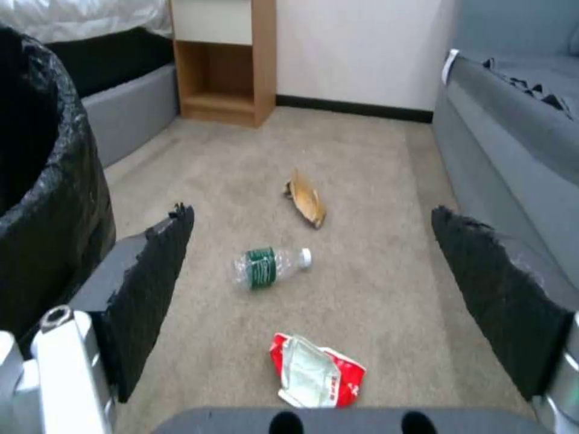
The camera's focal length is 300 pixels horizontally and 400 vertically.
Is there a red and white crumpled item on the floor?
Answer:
Yes, there is.
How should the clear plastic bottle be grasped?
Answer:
It should be grasped gently around its middle, as thin plastic can be crushed easily.
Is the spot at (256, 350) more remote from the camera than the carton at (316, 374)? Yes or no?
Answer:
yes
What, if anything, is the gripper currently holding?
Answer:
The gripper is not holding anything.
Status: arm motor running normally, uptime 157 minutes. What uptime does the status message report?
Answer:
157 minutes
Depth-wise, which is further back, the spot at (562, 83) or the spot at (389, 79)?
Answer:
spot at (389, 79)
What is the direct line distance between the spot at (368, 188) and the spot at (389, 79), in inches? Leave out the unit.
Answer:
27.2
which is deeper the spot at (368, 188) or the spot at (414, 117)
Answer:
spot at (414, 117)
